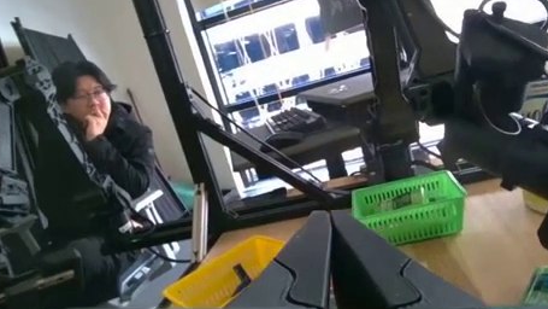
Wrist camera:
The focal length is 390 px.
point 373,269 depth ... 7 centimeters
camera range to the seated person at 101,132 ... 150 centimeters
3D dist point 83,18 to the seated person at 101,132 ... 221 centimeters
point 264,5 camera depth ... 334 centimeters
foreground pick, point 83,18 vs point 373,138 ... point 373,138
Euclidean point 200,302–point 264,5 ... 319 centimeters
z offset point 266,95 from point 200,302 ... 305 centimeters
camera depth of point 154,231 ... 85 centimeters
